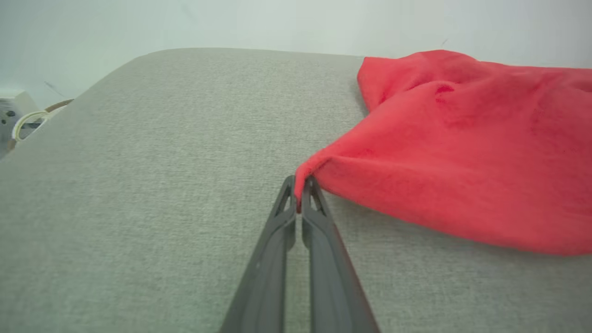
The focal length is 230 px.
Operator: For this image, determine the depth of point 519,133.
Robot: It's 16.6 centimeters away.
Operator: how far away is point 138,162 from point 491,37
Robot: approx 69.7 centimeters
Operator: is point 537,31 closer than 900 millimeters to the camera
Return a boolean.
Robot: True
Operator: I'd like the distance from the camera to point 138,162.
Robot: Roughly 16.9 centimeters.
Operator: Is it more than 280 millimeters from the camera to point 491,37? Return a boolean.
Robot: True
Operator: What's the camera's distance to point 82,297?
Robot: 11.3 centimeters from the camera.
